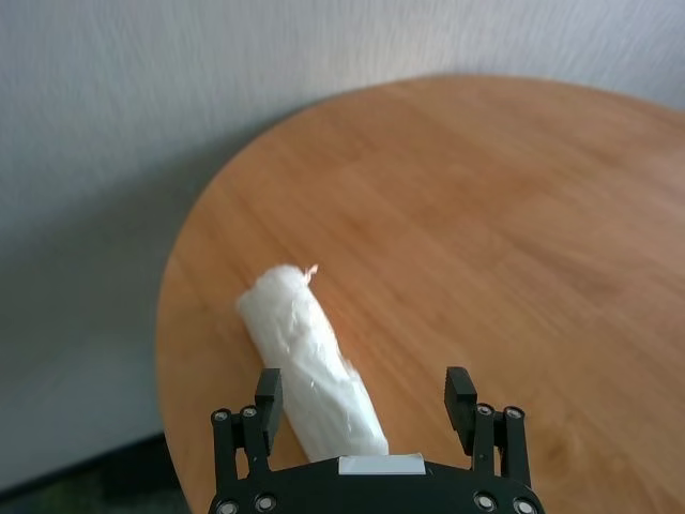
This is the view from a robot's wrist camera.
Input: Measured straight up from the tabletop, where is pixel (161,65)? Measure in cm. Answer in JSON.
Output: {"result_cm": 6.6}
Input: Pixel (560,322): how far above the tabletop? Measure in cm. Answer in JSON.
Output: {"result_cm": 0.0}
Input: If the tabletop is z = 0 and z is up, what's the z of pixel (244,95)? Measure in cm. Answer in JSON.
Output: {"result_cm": 2.0}
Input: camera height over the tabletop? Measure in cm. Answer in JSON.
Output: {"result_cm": 25.1}
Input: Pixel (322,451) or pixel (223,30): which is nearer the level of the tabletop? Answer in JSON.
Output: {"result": "pixel (322,451)"}
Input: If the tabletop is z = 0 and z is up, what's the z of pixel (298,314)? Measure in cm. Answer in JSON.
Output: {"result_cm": 4.9}
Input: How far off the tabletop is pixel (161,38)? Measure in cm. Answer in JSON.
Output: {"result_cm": 9.0}
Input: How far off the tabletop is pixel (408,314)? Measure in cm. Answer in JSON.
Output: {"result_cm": 0.0}
